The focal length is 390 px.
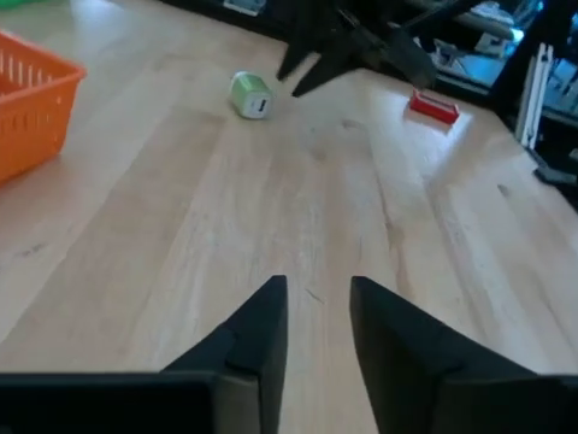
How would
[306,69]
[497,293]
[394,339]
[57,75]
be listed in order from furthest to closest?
[306,69], [497,293], [57,75], [394,339]

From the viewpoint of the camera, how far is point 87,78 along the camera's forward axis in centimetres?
32.7

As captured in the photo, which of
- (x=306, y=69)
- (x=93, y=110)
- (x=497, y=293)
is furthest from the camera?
(x=306, y=69)

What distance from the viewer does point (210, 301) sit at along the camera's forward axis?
0.641 feet

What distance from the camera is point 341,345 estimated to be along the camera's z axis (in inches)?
7.83

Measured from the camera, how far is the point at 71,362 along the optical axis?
0.154m

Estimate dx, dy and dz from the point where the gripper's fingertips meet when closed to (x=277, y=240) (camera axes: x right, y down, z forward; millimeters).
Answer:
(-15, -6, 135)

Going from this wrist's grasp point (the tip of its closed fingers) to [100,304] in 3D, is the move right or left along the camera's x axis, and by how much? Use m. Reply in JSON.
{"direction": "left", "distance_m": 0.095}

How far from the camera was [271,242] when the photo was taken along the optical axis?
0.791 ft

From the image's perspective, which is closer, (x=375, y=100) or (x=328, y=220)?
(x=328, y=220)

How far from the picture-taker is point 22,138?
0.666 ft

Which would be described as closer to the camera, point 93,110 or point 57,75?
point 57,75

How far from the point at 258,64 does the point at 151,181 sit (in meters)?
0.273

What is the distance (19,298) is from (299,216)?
16.5cm

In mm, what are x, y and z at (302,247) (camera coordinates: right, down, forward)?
(9, 19, 246)

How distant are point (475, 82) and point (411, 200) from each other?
0.403 metres

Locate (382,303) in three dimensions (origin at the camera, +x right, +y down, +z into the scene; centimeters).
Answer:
(2.1, 1.9, 8.6)

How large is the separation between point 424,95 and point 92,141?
0.417m

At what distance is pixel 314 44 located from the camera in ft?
1.137

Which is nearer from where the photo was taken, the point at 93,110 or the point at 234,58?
the point at 93,110

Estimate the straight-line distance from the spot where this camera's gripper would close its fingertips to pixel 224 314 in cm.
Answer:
9.7

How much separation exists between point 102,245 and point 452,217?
10.48 inches

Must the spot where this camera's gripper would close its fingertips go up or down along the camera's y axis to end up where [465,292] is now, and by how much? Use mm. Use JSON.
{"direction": "down", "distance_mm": 30}

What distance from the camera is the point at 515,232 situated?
34.2 cm

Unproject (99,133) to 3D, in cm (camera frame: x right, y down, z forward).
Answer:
(-13.5, -6.0, 27.5)

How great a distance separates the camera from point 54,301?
171 millimetres

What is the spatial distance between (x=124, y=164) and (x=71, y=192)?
4.2 centimetres
